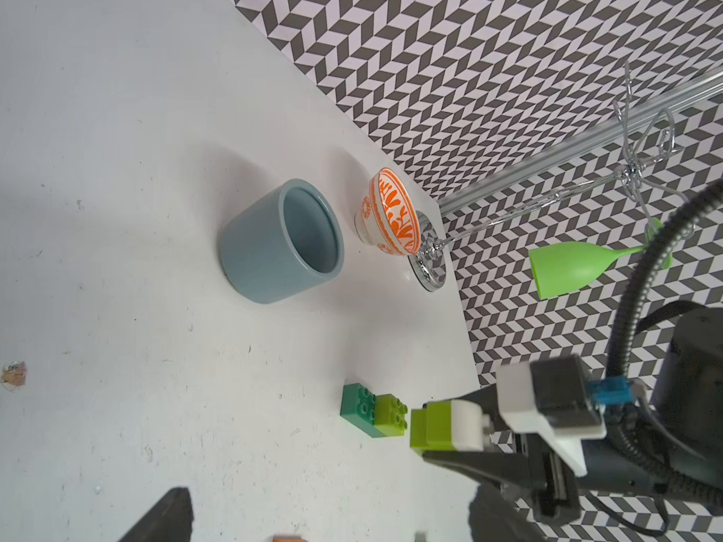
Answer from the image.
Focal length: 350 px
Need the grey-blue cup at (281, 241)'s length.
102 millimetres

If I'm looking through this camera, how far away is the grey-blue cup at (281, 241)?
244 millimetres

